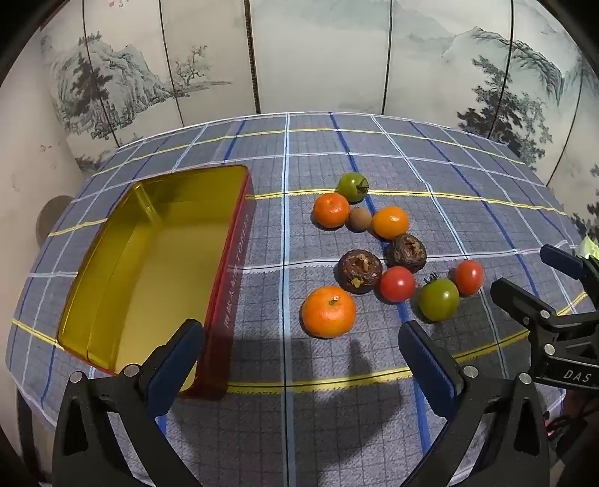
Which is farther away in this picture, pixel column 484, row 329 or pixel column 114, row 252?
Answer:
pixel column 114, row 252
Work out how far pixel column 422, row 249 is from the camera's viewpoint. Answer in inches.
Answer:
7.8 inches
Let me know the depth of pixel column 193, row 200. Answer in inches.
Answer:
10.6 inches
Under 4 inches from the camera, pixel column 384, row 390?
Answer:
no
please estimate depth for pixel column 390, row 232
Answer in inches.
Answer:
8.5 inches
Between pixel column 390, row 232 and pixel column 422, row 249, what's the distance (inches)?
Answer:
1.5 inches
